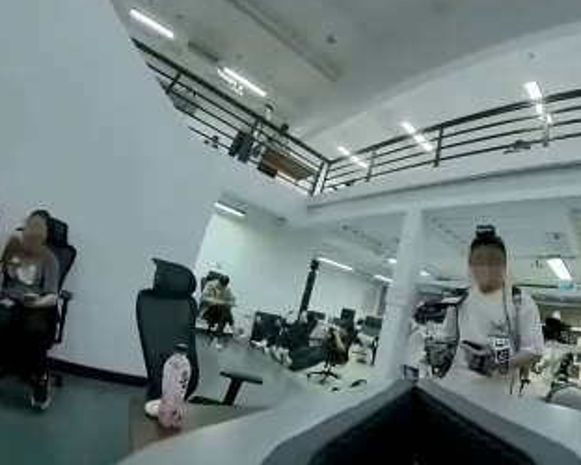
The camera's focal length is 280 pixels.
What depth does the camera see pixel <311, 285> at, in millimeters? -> 5960
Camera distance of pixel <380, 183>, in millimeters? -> 3330
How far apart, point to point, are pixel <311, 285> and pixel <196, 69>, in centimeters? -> 572
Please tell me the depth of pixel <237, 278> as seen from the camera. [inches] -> 209
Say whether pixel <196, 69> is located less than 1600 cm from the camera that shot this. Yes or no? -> Yes.
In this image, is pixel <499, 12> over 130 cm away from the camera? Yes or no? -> Yes.
